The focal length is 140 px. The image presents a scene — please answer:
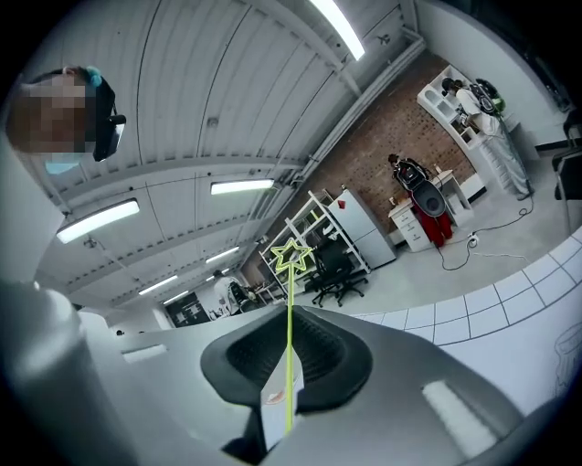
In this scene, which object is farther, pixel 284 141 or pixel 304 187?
pixel 304 187

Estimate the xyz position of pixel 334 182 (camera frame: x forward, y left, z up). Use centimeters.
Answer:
(289.2, -96.8, 112.6)

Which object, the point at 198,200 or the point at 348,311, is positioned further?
the point at 198,200

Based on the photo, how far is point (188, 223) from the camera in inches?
98.04

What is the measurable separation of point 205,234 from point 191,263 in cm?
196.1

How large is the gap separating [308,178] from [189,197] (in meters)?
2.611

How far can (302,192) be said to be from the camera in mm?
3535

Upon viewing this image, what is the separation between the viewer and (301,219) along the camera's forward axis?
363.0 centimetres

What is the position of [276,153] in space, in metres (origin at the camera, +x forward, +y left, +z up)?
(2.445, 0.279, 1.518)

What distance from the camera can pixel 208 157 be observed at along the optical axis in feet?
5.339

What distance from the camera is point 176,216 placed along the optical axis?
2.110 metres

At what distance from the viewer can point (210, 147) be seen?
5.061ft

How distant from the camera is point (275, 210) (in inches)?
160.70

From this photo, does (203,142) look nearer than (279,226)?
Yes

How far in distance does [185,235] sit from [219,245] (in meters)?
1.656

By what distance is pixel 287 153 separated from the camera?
259.4 cm

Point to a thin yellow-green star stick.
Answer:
[289,365]

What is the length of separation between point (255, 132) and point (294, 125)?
0.739 m
